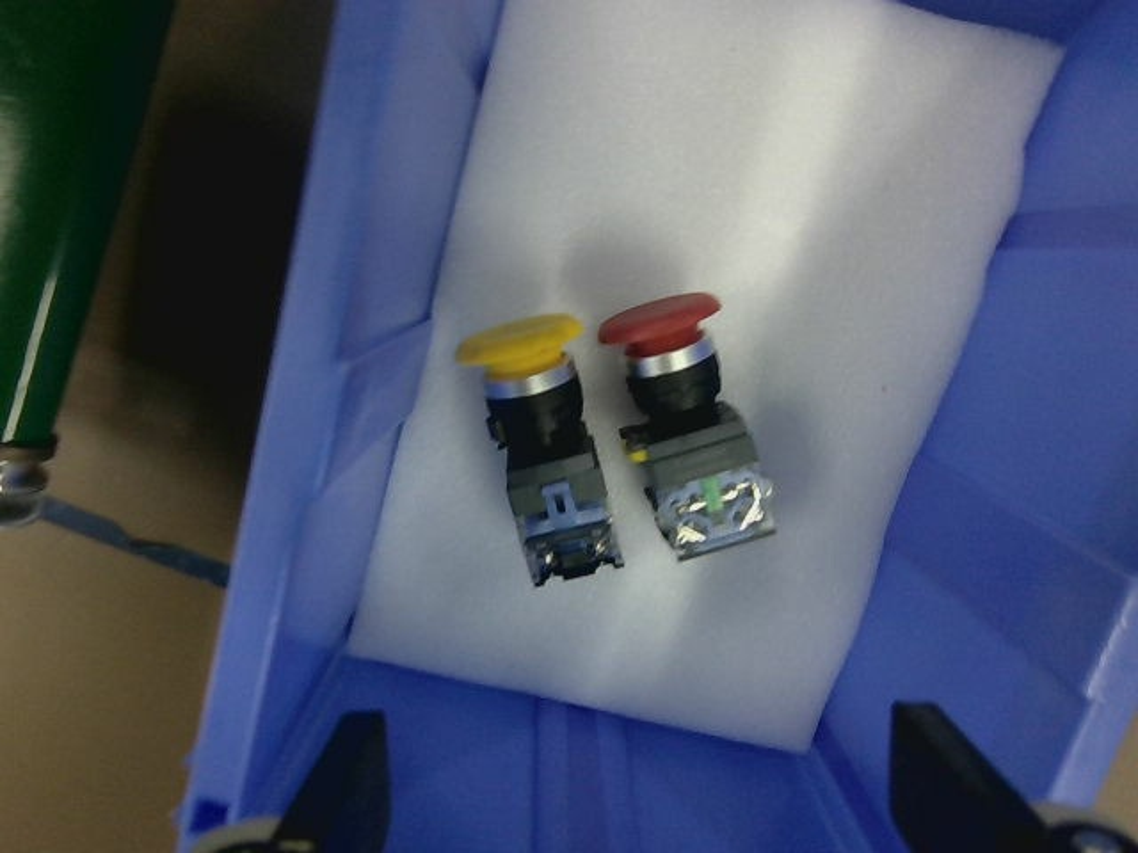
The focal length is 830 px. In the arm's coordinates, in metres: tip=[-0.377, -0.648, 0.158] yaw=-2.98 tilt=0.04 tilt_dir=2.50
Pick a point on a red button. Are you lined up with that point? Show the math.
Red button: pixel (685, 436)
Where the gripper would land: (603, 568)
Offset right in the picture ≈ 0.025 m
Offset up in the picture ≈ 0.042 m
Picture right, in the arm's axes = (cos(yaw), sin(yaw)) = (cos(-2.98), sin(-2.98)) = (-0.987, -0.161)
Picture up, in the arm's axes = (-sin(yaw), cos(yaw)) = (0.161, -0.987)
Move = offset right · picture right + offset up · picture up = 0.025 · (-0.987, -0.161) + 0.042 · (0.161, -0.987) = (-0.018, -0.045) m
Target = tip + move = (-0.377, -0.648) + (-0.018, -0.045) = (-0.395, -0.693) m
Length of the move = √((-0.018)² + (-0.045)²) = 0.048 m
Lined up (within 0.02 m)? 0.048 ≥ 0.02, so no
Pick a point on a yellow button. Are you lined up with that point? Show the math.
Yellow button: pixel (536, 446)
Where the gripper would land: (603, 568)
Offset right in the picture ≈ -0.020 m
Offset up in the picture ≈ 0.040 m
Picture right, in the arm's axes = (cos(yaw), sin(yaw)) = (cos(-2.98), sin(-2.98)) = (-0.987, -0.161)
Picture up, in the arm's axes = (-sin(yaw), cos(yaw)) = (0.161, -0.987)
Move = offset right · picture right + offset up · picture up = -0.020 · (-0.987, -0.161) + 0.040 · (0.161, -0.987) = (0.026, -0.036) m
Target = tip + move = (-0.377, -0.648) + (0.026, -0.036) = (-0.351, -0.684) m
Length of the move = √(0.026² + (-0.036)²) = 0.044 m
Lined up (within 0.02 m)? 0.044 ≥ 0.02, so no
